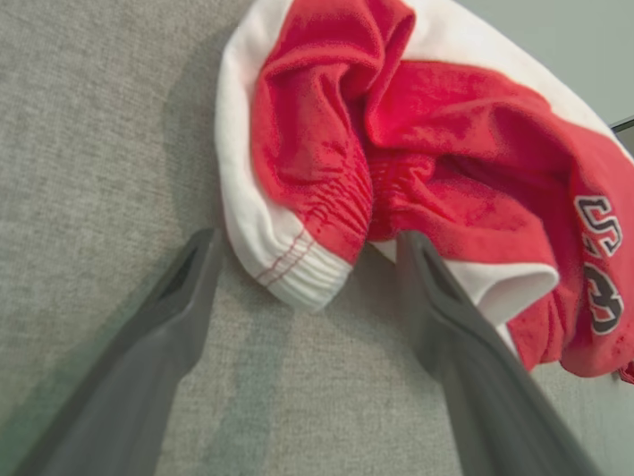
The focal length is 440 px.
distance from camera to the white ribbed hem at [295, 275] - 4.0 in
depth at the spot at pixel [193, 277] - 3.4 in
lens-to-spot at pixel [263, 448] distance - 4.4 in
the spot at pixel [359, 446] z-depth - 5.4 in
